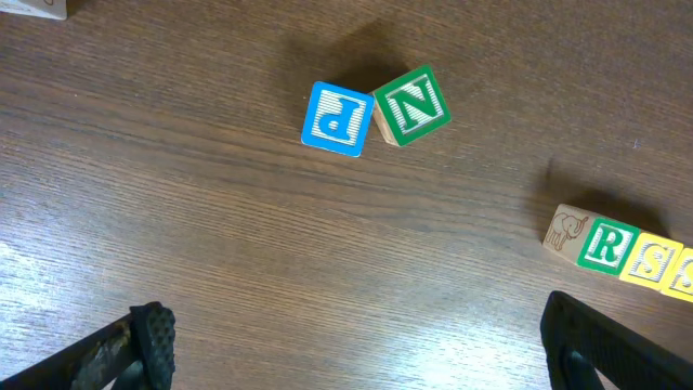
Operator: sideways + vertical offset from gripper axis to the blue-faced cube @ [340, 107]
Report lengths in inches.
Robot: 0.1 to the left / 1.4 up
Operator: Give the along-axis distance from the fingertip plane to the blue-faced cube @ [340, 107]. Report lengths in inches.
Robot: 3.9
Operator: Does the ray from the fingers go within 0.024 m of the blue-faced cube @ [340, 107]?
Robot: No.
